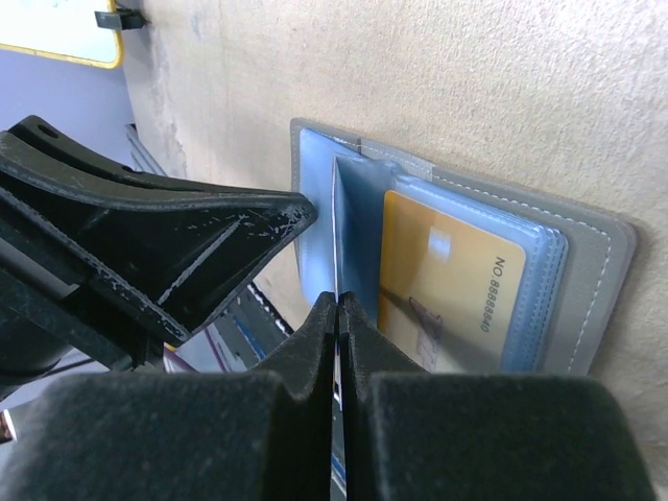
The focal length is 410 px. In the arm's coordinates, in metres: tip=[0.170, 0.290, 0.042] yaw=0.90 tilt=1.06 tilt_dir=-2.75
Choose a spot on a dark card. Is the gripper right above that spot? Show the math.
Dark card: pixel (334, 210)
Going straight down, the gripper lands at: (383, 284)
Gap right in the picture ≈ -0.035 m
Gap up in the picture ≈ 0.020 m
Picture right, in the arm's axes = (cos(yaw), sin(yaw)) = (cos(0.90), sin(0.90)) = (0.622, 0.783)
Picture up, in the arm's axes = (-sin(yaw), cos(yaw)) = (-0.783, 0.622)
Move = gap right · picture right + gap up · picture up = -0.035 · (0.622, 0.783) + 0.020 · (-0.783, 0.622) = (-0.037, -0.015) m
New position = tip + move = (0.170, 0.290) + (-0.037, -0.015) = (0.133, 0.275) m
Distance to move = √((-0.037)² + (-0.015)²) = 0.040 m
Lined up (within 0.02 m)? 0.040 ≥ 0.02, so no
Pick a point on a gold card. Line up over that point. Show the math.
Gold card: pixel (438, 282)
Going straight down, the gripper lands at: (383, 284)
Gap right in the picture ≈ 0.027 m
Gap up in the picture ≈ 0.014 m
Picture right, in the arm's axes = (cos(yaw), sin(yaw)) = (cos(0.90), sin(0.90)) = (0.622, 0.783)
Picture up, in the arm's axes = (-sin(yaw), cos(yaw)) = (-0.783, 0.622)
Move = gap right · picture right + gap up · picture up = 0.027 · (0.622, 0.783) + 0.014 · (-0.783, 0.622) = (0.006, 0.030) m
New position = tip + move = (0.170, 0.290) + (0.006, 0.030) = (0.176, 0.320) m
Distance to move = √(0.006² + 0.030²) = 0.031 m
Lined up already (within 0.02 m)? 0.031 ≥ 0.02, so no
